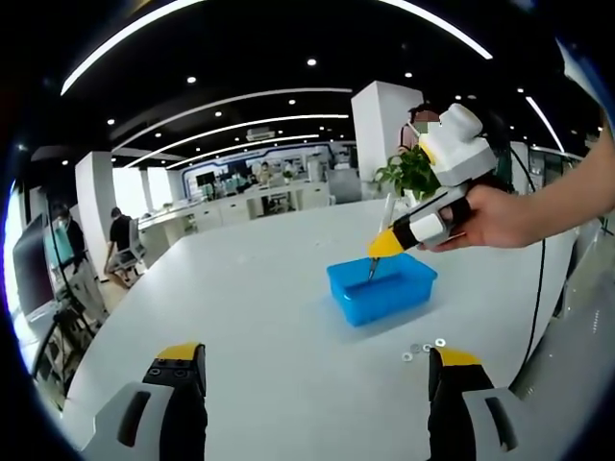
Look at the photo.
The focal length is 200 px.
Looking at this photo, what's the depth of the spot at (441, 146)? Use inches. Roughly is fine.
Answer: 6 in
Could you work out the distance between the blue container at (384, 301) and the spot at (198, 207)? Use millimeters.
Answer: 2737 mm
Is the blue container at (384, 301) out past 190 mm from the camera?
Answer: yes
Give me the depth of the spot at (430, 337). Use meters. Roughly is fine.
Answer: 0.25 m
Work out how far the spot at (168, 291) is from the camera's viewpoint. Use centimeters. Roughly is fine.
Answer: 44 cm
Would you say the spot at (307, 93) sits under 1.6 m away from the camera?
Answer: no
